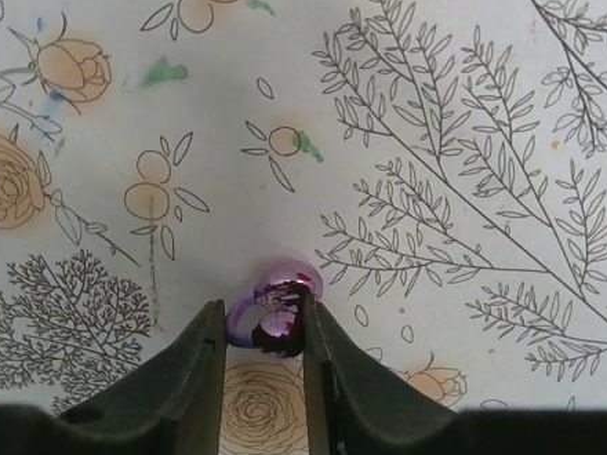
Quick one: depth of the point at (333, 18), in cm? 13.6 centimetres
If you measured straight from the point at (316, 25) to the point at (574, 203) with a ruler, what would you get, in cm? 8.6 centimetres
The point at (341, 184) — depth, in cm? 15.0 centimetres
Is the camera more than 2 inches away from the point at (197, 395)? yep
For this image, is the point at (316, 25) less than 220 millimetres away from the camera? yep
